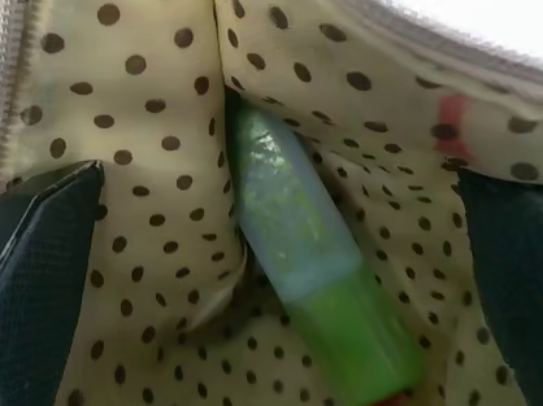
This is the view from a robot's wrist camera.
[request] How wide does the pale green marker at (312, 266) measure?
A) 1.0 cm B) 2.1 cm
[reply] B
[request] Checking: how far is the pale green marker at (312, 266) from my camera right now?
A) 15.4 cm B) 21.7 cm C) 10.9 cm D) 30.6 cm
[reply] C
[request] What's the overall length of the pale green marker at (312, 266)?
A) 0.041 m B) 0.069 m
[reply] B
